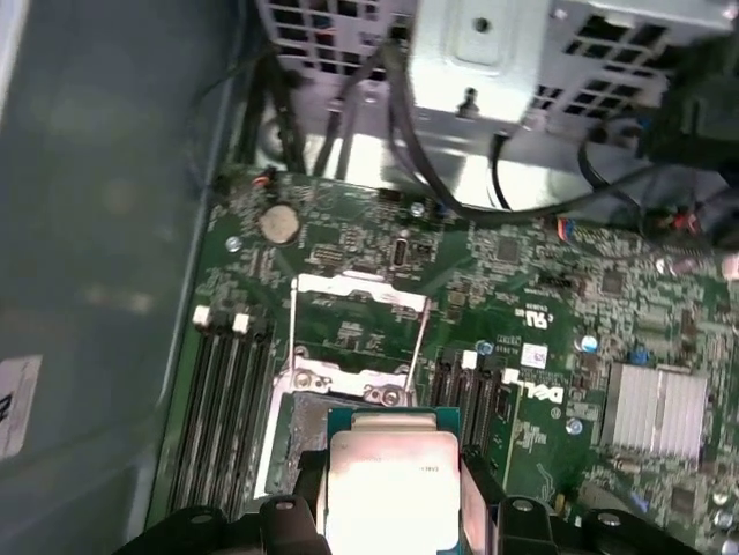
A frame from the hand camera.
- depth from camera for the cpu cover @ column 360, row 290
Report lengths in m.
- approximately 0.245 m
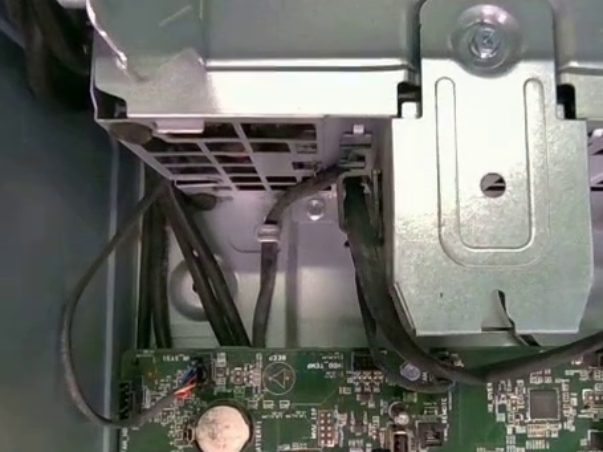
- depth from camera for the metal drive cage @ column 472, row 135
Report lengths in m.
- approximately 0.126 m
